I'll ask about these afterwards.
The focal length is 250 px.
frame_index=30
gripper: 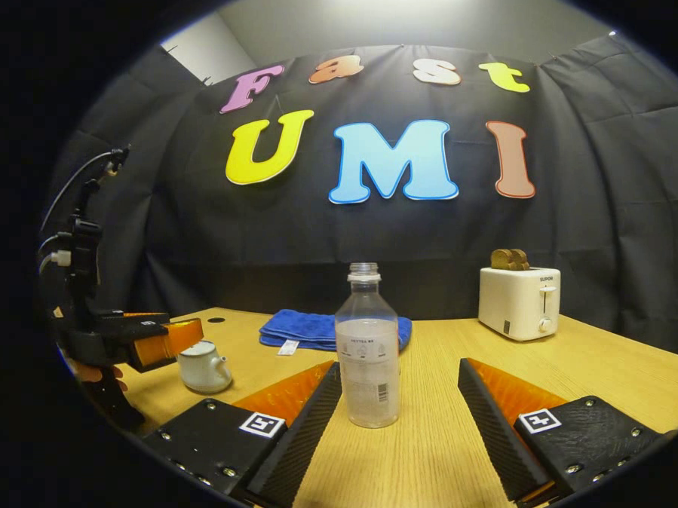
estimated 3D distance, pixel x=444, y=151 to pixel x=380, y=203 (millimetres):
251
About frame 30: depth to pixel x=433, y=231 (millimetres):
583
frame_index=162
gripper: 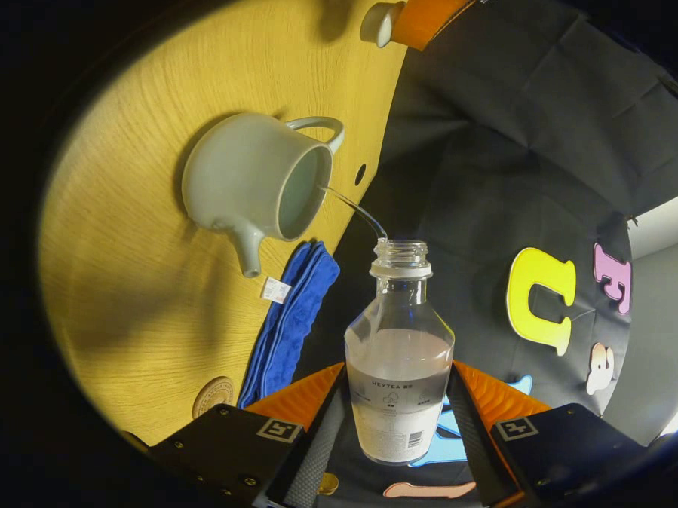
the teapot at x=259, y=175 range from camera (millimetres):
94
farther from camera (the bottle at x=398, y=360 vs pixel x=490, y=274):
pixel x=490, y=274
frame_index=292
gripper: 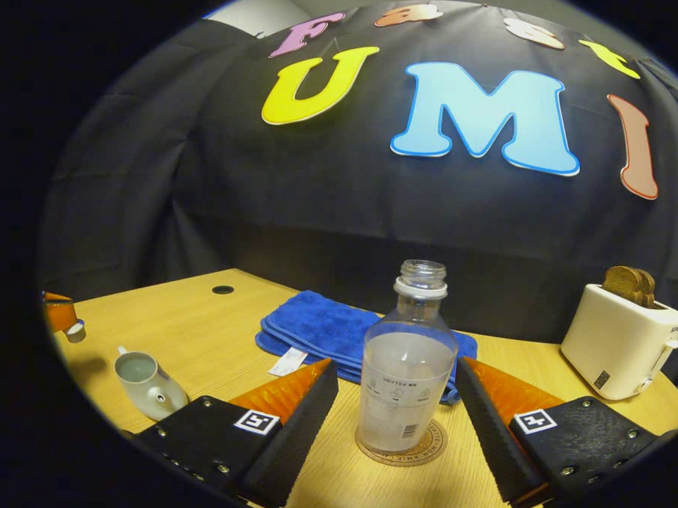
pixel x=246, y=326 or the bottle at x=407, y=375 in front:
bottle at x=407, y=375
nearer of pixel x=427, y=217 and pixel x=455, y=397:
pixel x=455, y=397
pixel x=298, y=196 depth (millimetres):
534
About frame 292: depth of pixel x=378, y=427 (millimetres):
125
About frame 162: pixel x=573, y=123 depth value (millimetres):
398
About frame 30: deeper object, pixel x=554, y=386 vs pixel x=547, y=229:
pixel x=547, y=229
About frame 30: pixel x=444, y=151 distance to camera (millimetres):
569
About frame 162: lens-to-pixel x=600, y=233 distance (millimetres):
500
